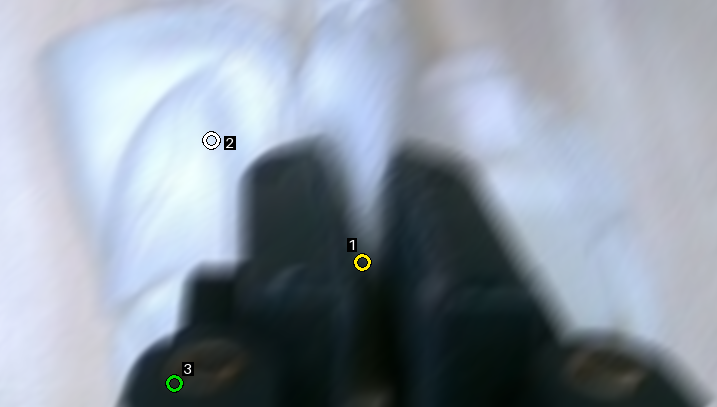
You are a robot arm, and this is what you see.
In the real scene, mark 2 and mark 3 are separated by 61 millimetres, point to point.
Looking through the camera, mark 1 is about 95 millimetres away.
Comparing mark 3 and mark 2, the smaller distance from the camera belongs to mark 3.
